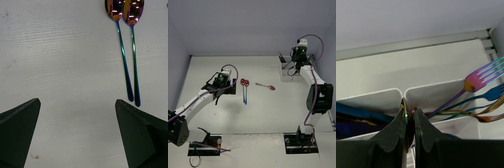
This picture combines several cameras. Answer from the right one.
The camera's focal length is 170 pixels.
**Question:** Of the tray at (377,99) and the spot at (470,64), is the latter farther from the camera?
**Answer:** Yes

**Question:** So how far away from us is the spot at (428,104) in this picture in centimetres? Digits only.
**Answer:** 29.9

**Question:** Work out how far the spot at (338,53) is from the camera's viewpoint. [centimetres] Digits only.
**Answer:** 39.5

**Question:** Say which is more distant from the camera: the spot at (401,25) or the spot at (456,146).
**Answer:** spot at (401,25)

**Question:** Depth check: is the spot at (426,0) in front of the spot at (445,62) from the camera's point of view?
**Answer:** Yes

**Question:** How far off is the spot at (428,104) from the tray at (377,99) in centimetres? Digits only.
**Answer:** 9.5

